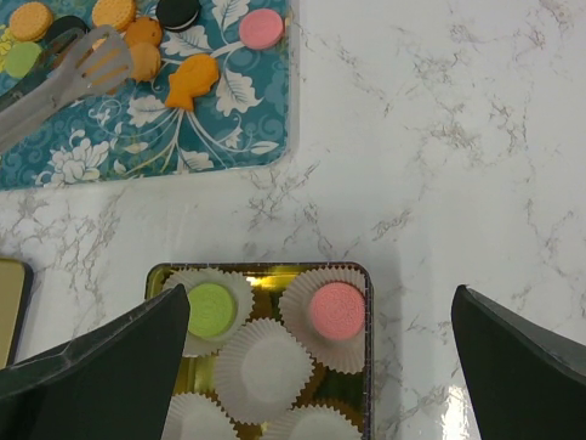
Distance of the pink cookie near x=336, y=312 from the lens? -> It's 36 centimeters away.
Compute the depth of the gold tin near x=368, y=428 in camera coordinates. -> It's about 31 centimeters away.
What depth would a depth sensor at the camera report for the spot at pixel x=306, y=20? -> Estimated at 47 centimeters.
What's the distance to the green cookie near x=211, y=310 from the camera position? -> The depth is 39 centimeters.
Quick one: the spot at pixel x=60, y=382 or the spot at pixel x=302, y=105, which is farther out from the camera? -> I think the spot at pixel x=302, y=105.
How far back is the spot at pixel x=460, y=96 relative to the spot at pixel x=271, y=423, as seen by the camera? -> The spot at pixel x=460, y=96 is farther by 8 centimeters.
